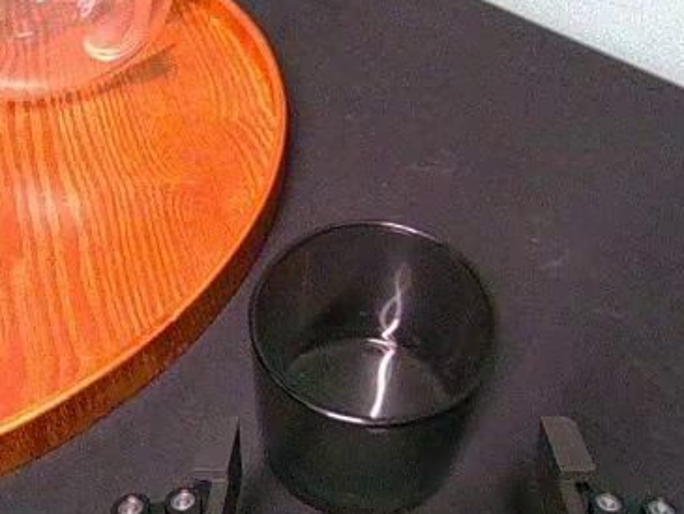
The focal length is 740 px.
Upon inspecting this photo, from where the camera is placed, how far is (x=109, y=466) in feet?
0.736

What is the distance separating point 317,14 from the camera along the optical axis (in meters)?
0.397

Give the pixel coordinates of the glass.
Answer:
(371, 364)

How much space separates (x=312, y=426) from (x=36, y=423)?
88 mm

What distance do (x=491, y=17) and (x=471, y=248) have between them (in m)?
0.174

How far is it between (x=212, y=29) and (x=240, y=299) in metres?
0.173

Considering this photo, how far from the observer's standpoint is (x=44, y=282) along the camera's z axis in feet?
0.870

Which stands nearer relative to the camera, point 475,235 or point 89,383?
point 89,383

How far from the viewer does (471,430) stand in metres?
0.235

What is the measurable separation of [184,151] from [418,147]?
101 millimetres

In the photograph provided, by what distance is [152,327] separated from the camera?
236mm

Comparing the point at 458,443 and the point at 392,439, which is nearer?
the point at 392,439

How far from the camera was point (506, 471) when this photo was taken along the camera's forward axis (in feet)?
0.741

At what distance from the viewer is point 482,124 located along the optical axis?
336 millimetres

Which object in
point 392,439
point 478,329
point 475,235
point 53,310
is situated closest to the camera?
point 392,439

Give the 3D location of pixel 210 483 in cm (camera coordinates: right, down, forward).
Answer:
(-2.8, 4.8, 16.2)

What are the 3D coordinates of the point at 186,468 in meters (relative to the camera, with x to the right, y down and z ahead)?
(-0.046, 0.063, 0.225)

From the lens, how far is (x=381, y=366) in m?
0.248
